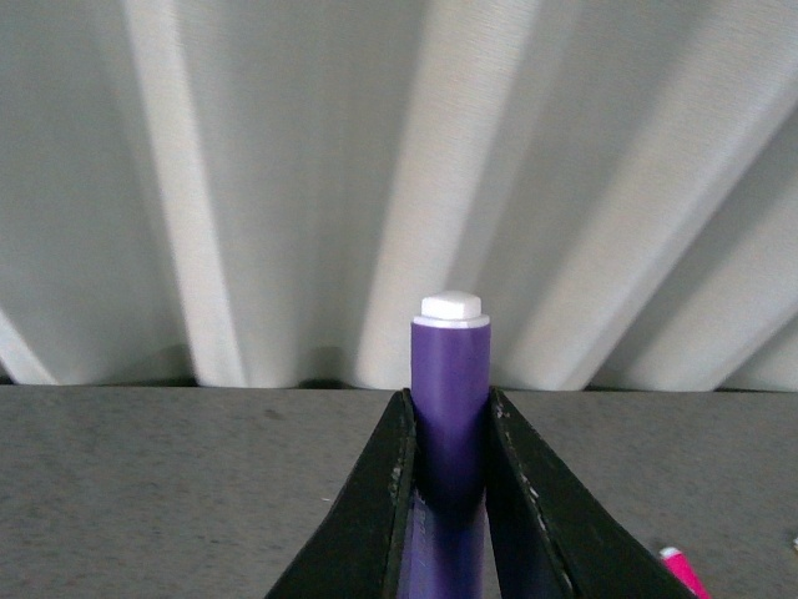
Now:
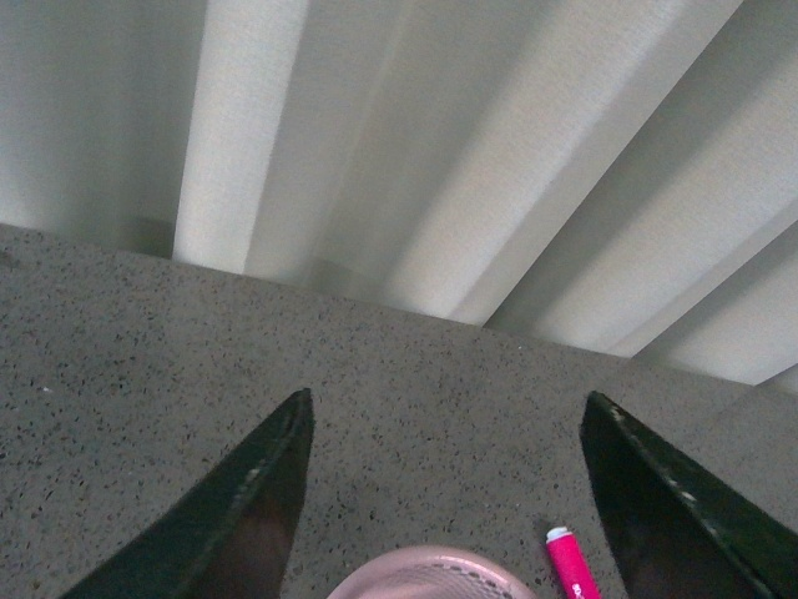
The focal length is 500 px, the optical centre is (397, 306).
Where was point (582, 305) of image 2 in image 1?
[668, 355]
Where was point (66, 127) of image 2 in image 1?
[298, 330]
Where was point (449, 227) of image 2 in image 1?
[554, 331]
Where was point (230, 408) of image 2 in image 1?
hidden
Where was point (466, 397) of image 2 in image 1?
[588, 450]
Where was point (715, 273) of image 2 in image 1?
[776, 324]
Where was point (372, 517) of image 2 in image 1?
hidden
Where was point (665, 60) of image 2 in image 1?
[697, 222]
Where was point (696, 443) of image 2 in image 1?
[788, 452]
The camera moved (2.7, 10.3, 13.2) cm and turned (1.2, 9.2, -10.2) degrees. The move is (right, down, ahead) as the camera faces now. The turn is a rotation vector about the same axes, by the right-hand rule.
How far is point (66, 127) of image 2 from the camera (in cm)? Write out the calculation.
Match in image 1: (298, 330)
Lens distortion: small
Corrected for the turn = (298, 330) rotated by (-1.2, -9.2, 10.2) degrees = (208, 316)
Shift in y = 316 − 127 = 189 px
Pixels from centre = 316 − 306 = 10 px
Depth = (focal length × move down − pixels from centre × move ahead) / shift = (500 × 10.3 − 10 × 13.2) / 189 = (5150 − 132) / 189 = 5018 / 189 = 26.6 cm
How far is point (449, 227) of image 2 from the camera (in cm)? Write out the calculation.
Match in image 1: (554, 331)
Lens distortion: small
Corrected for the turn = (554, 331) rotated by (-1.2, -9.2, 10.2) degrees = (462, 360)
Shift in y = 360 − 227 = 133 px
Pixels from centre = 360 − 306 = 54 px
Depth = (focal length × move down − pixels from centre × move ahead) / shift = (500 × 10.3 − 54 × 13.2) / 133 = (5150 − 712.8) / 133 = 4437.2 / 133 = 33.4 cm
